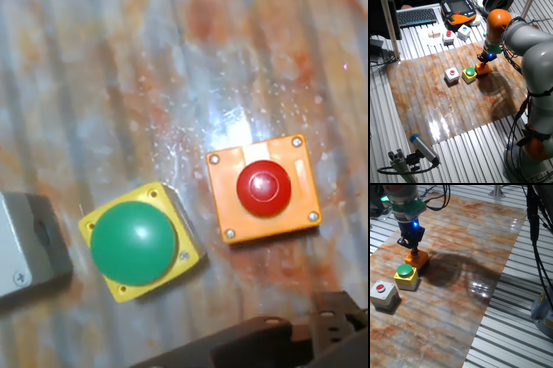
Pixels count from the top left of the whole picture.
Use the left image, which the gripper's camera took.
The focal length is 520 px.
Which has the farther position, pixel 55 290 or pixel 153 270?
pixel 55 290

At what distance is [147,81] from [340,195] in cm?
20.1

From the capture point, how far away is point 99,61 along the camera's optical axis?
1.590ft

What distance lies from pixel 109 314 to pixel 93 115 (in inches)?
6.95

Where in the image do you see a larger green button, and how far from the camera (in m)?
(135,242), 0.375 m

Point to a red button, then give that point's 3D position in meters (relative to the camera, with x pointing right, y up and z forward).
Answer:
(261, 188), at (0.056, -0.003, 0.373)

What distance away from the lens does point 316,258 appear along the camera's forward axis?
0.445 m

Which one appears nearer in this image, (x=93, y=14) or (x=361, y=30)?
(x=361, y=30)

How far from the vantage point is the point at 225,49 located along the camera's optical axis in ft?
1.540

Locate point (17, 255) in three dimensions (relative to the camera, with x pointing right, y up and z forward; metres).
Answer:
(-0.119, -0.052, 0.394)

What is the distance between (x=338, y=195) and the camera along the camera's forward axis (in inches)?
17.59

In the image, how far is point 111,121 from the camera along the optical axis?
0.479 m

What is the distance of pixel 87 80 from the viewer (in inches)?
19.10

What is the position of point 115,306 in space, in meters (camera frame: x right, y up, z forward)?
(-0.060, -0.107, 0.467)

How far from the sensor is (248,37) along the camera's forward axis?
46.7cm

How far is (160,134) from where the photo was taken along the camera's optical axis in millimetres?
472

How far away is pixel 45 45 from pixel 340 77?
0.882 ft

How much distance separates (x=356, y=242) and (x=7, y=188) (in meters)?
0.313

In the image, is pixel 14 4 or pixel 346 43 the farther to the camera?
pixel 14 4
